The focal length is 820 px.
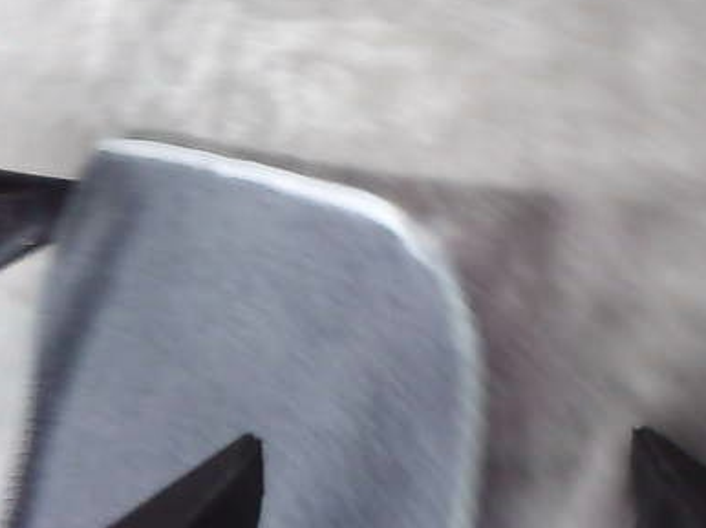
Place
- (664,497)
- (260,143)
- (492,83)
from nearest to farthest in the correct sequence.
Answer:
(664,497) → (492,83) → (260,143)

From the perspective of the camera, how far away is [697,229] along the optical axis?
12.1cm

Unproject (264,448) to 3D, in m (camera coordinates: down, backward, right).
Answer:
(0.045, -0.204, -0.021)

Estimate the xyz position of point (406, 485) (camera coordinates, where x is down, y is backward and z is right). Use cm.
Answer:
(4.3, -16.1, 1.0)

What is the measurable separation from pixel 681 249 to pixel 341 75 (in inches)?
4.33

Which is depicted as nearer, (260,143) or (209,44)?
(260,143)

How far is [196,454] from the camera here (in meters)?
0.230

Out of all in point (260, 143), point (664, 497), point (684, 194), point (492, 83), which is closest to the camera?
point (664, 497)

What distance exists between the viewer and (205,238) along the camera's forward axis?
0.247 metres

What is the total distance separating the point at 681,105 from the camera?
4.98 inches

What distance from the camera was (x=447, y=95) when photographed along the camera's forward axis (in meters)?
0.173

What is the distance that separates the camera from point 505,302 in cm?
14.9

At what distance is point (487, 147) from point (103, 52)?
24.4cm

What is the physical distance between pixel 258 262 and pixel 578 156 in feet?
0.341

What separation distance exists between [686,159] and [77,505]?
0.241m

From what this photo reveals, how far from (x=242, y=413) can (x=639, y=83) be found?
0.130 metres

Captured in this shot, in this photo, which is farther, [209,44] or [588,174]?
[209,44]

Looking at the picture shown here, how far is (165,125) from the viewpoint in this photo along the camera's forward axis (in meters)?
0.291

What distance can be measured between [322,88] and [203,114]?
6.7 cm

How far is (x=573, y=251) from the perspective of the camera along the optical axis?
0.139m

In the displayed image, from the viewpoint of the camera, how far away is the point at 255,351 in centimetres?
21.4

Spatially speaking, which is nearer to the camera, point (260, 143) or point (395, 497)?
point (395, 497)

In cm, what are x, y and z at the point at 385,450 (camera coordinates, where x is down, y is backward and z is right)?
(3.8, -16.8, 0.7)
